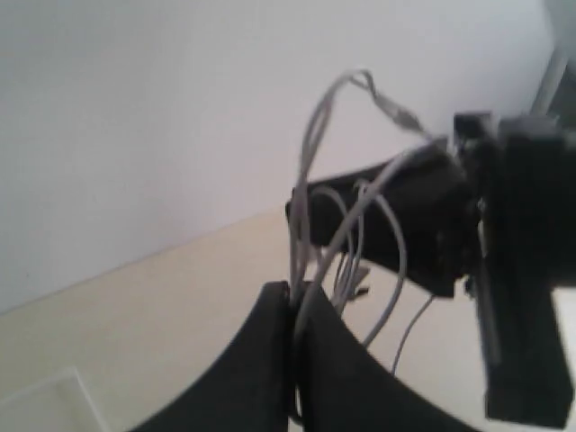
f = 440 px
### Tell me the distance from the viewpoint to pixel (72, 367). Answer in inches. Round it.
19 inches

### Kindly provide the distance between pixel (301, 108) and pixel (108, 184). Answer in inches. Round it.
12 inches

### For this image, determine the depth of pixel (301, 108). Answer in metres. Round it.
0.70 metres

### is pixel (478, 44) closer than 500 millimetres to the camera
no

